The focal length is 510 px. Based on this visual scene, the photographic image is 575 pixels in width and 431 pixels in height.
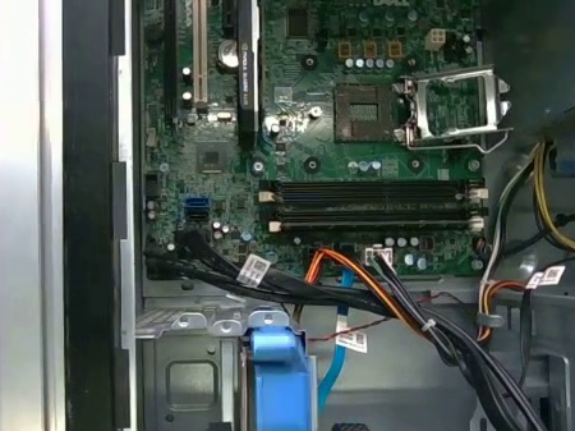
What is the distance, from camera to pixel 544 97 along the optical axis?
323 mm

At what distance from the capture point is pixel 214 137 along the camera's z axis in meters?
0.364

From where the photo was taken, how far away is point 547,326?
0.304 m

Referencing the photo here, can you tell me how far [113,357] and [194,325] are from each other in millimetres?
36

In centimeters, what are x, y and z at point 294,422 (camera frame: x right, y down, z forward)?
(0.3, 8.2, 19.7)

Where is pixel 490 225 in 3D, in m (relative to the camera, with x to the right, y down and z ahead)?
(0.149, 0.008, 0.383)

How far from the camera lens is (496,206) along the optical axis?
387 millimetres

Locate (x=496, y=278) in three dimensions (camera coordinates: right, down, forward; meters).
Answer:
(0.154, 0.047, 0.382)

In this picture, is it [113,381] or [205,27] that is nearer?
[113,381]

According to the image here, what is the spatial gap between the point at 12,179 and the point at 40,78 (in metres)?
0.079

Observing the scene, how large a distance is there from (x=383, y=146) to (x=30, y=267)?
0.274 meters

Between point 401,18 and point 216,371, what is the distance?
11.50 inches

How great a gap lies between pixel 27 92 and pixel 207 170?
0.497ft

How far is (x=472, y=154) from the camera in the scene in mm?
382

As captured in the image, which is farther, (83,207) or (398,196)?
(398,196)

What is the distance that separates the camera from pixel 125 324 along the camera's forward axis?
199 millimetres

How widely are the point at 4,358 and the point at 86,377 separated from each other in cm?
20.9

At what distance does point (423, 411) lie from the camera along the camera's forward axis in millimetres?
377

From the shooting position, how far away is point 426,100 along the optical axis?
15.05 inches

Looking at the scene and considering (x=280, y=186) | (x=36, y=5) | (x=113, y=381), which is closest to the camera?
(x=113, y=381)

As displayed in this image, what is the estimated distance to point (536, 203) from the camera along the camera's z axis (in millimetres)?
362

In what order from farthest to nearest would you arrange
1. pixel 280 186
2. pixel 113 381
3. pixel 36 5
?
pixel 36 5
pixel 280 186
pixel 113 381
